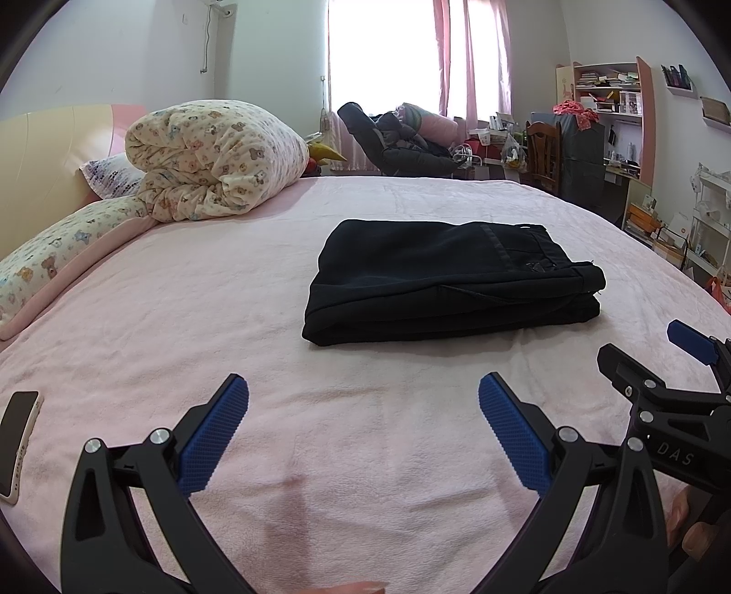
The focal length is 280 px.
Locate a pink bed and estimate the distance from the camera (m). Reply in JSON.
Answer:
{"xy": [192, 320], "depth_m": 0.259}

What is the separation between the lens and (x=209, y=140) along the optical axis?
0.555 meters

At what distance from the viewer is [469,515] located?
0.344 ft

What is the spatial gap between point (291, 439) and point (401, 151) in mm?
1708

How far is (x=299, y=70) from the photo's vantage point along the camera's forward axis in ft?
6.173

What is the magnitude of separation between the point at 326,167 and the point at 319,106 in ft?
2.089

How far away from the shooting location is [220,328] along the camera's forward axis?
0.248 m

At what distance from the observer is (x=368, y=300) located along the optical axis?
22.1cm

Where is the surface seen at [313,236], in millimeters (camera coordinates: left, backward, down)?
(94, -489, -111)

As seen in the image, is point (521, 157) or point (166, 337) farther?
point (521, 157)

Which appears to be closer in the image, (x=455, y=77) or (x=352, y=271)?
(x=352, y=271)

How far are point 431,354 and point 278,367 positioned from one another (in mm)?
122

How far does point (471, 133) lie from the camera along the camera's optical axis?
6.593ft

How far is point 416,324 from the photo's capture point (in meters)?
0.224

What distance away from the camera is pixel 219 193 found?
24.30 inches

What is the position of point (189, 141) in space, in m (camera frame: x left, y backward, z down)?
(0.462, -0.544, -0.413)

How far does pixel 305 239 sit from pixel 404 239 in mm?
208

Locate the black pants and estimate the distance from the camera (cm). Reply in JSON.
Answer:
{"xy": [450, 278], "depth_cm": 22.3}

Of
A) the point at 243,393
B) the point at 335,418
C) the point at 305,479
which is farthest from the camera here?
the point at 335,418
